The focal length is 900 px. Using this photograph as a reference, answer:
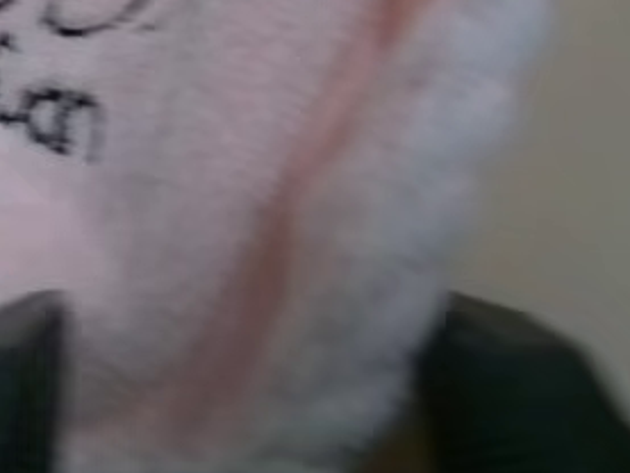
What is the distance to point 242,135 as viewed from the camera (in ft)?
0.325

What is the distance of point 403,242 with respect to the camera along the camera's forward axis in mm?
86

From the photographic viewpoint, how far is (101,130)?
0.460 ft

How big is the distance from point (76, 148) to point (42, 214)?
13 millimetres

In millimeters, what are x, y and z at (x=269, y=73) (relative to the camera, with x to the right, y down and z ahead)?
(-5, -18, 100)

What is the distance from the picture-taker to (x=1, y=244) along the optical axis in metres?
0.132

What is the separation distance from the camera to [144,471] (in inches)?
3.81

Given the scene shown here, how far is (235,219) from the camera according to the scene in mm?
97

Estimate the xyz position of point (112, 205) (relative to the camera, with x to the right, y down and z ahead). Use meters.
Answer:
(-0.029, -0.004, 0.128)

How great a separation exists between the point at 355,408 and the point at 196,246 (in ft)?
0.084

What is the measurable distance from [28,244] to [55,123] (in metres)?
0.025

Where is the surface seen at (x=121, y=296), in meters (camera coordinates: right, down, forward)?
(-0.024, 0.007, 0.110)

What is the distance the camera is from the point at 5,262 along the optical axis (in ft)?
0.421

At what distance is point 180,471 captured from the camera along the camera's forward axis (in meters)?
0.095

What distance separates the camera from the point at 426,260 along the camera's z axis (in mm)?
87
